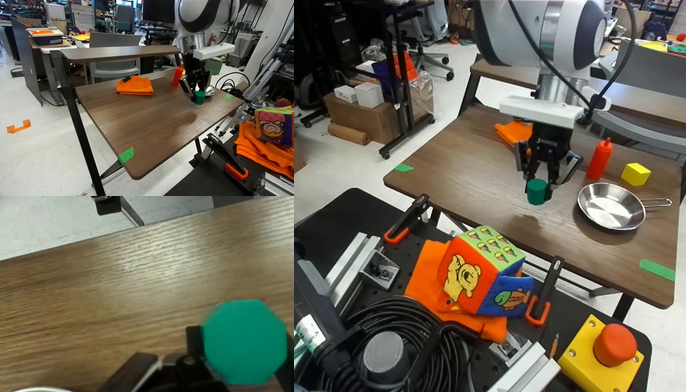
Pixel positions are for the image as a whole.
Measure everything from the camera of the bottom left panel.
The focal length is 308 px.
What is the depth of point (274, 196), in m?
0.22
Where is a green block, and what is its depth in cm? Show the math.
Position in the image: (245, 341)
Opposite edges: (243, 300), (246, 384)
Span in pixels = sqrt((246 - 243)**2 + (384 - 300)**2) = 84 px
Real span ~ 3.8 cm
Depth = focal length * real span / span in pixels = 308 * 3.8 / 84 = 13.9 cm
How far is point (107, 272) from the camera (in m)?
0.24
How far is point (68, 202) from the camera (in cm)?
102.9
